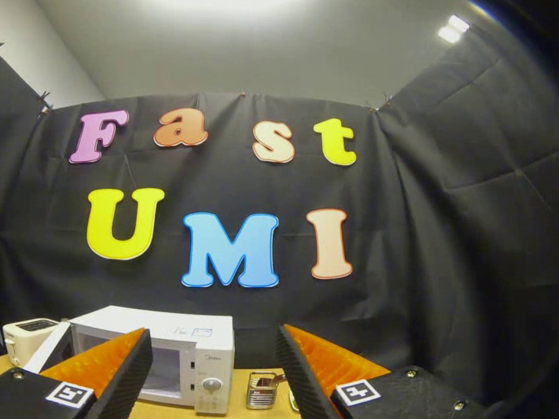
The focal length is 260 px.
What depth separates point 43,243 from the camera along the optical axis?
2.218ft

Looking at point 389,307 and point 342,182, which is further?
point 342,182

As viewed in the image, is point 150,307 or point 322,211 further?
point 322,211

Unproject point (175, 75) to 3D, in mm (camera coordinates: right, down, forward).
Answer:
(-992, -1661, 2182)

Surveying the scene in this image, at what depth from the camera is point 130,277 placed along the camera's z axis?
0.752 metres

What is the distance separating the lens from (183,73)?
2174mm

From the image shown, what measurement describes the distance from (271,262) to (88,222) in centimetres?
73.8

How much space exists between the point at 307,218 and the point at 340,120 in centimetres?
67.5

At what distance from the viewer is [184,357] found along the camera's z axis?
16.78 inches

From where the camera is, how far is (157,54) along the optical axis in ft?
6.084

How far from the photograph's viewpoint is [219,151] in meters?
1.016

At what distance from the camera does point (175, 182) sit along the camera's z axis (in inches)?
36.19

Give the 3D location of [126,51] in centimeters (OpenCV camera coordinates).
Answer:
(-134.7, -185.5, 168.5)

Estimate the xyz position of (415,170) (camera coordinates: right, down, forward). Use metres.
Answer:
(0.621, -0.198, 1.004)

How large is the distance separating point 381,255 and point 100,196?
1.178 meters

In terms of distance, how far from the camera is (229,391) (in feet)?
1.326

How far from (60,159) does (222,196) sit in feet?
2.674

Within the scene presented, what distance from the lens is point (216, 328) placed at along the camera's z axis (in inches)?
22.55

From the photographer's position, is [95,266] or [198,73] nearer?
[95,266]

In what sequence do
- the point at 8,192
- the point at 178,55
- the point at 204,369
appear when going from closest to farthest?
the point at 204,369 → the point at 8,192 → the point at 178,55

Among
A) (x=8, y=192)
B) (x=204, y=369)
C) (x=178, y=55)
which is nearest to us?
(x=204, y=369)

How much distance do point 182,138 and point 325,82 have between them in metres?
2.141

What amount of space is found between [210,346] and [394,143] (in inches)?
48.83
